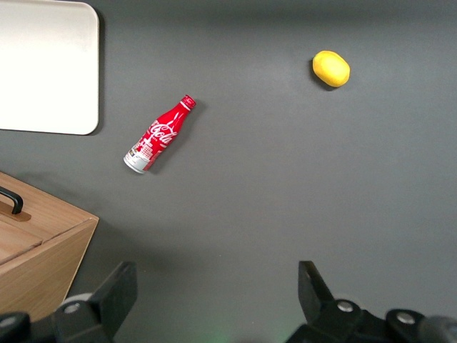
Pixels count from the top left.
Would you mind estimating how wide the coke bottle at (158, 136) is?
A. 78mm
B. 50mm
B. 50mm
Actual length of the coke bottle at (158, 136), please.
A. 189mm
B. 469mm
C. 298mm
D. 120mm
A. 189mm
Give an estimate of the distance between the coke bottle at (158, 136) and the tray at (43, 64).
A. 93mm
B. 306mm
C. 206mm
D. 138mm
B. 306mm
